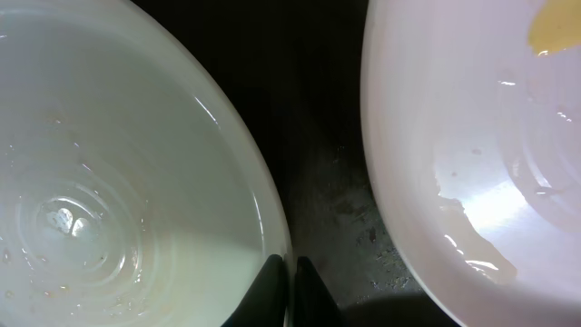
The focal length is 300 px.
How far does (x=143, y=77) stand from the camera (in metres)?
0.096

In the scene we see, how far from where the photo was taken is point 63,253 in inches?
4.59

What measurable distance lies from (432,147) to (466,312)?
0.058 metres

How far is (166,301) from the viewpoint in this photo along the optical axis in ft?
0.386

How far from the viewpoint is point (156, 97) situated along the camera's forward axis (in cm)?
9.7

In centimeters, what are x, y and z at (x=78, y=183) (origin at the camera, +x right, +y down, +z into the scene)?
(-7.8, 0.8, 10.9)

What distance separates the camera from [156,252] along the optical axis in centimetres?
11.3

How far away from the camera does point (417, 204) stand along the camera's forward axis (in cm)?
9.4

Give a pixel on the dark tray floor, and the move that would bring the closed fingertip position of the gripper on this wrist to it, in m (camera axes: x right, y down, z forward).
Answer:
(327,163), offset (0.013, -0.034, 0.004)

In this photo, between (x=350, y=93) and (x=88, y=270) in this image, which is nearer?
(x=350, y=93)

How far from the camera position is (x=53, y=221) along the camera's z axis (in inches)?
4.48

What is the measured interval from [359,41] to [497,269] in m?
0.088

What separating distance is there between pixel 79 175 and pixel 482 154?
0.451ft

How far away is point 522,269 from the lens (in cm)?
9.7

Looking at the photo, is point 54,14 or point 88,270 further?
point 88,270

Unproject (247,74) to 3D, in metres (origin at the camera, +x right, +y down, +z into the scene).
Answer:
(-0.013, -0.028, 0.095)

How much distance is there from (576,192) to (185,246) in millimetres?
131
